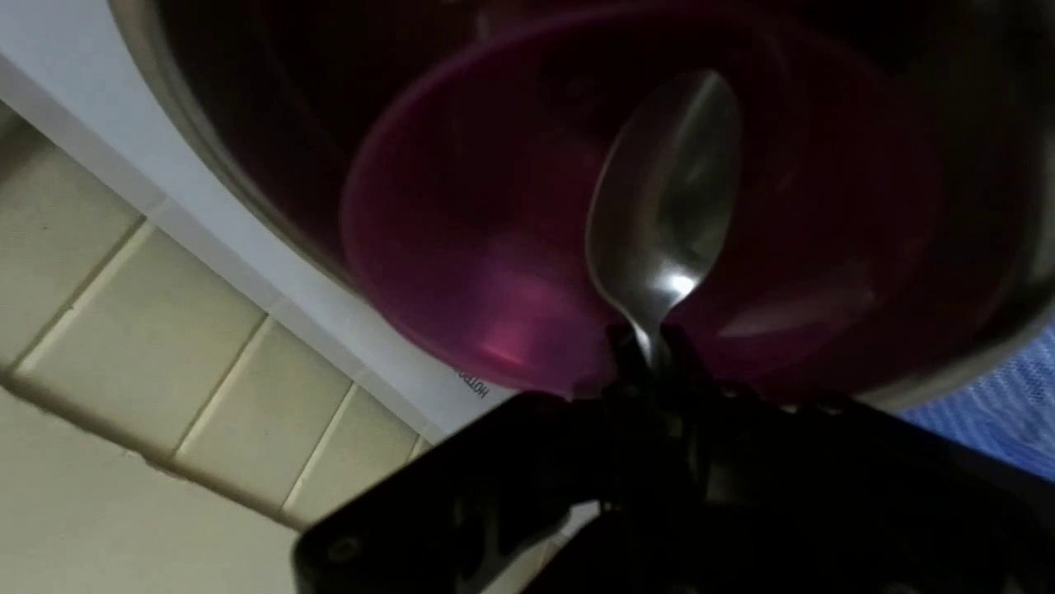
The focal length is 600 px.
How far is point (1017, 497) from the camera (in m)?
0.095
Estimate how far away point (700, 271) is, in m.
0.154
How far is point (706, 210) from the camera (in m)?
0.151
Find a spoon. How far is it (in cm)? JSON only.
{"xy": [668, 190], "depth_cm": 14.8}
